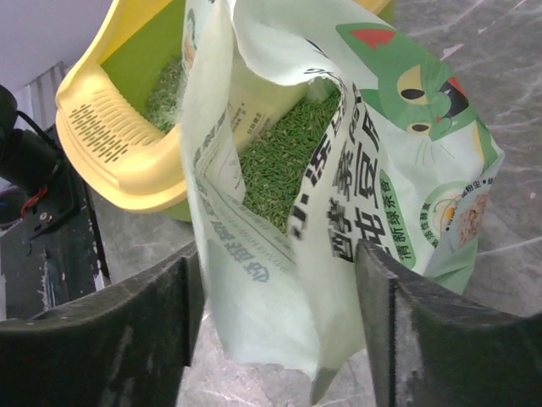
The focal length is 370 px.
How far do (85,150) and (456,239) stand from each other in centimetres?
32.2

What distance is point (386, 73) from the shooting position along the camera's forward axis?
0.203 m

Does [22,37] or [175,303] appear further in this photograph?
[22,37]

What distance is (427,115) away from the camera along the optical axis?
0.655 feet

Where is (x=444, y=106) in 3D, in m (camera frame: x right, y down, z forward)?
(0.097, -0.055, 0.199)

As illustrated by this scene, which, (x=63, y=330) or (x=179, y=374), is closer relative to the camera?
(x=63, y=330)

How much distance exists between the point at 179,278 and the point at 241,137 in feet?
0.613

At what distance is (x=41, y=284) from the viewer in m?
0.418

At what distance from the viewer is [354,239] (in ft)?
0.486

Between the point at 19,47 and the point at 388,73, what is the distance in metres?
0.710

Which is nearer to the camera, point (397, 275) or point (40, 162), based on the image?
point (397, 275)

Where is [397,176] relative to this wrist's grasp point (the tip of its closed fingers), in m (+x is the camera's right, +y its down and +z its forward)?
(0.062, -0.032, 0.042)

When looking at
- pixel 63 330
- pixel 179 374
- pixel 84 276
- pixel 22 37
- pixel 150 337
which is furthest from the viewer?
pixel 22 37

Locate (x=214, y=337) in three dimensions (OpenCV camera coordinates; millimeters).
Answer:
(-46, 111, 309)

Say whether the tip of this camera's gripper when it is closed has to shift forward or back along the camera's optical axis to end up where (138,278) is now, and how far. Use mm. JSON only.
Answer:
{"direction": "back", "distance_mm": 41}

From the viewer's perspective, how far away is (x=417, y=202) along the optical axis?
0.184 metres

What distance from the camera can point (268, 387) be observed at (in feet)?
0.891

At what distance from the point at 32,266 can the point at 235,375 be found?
29.5 cm

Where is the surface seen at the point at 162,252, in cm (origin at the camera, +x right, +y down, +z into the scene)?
(-10.9, 4.9, 37.8)

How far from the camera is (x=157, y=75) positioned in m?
0.498

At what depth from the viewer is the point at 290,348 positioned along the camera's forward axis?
123 mm

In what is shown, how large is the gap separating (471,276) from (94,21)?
0.736 meters

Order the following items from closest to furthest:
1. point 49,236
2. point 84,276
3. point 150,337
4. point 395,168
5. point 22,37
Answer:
point 150,337 < point 395,168 < point 84,276 < point 49,236 < point 22,37

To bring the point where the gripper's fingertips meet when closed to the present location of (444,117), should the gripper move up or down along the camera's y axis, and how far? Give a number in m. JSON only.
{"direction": "up", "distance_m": 0.066}

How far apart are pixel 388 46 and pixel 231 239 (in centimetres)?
14.4

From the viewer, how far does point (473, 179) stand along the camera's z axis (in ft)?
0.601

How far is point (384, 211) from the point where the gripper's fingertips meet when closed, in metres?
0.058
